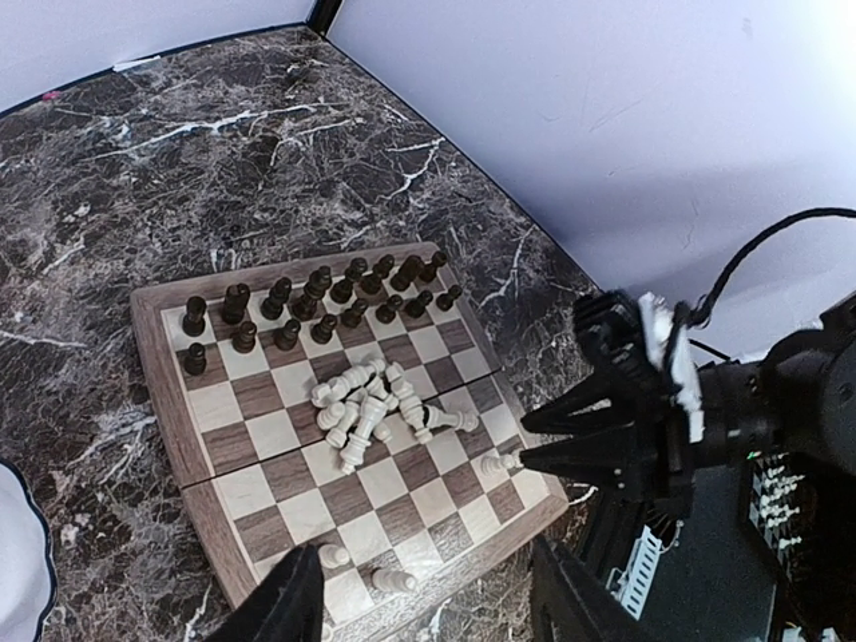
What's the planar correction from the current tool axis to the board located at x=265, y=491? Left 9.9cm and down 12.0cm.
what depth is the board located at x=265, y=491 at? 26.9cm.
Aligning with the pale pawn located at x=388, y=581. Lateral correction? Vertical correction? Left 2.1cm and down 17.3cm.
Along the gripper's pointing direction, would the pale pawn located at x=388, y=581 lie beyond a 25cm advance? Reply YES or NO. NO.
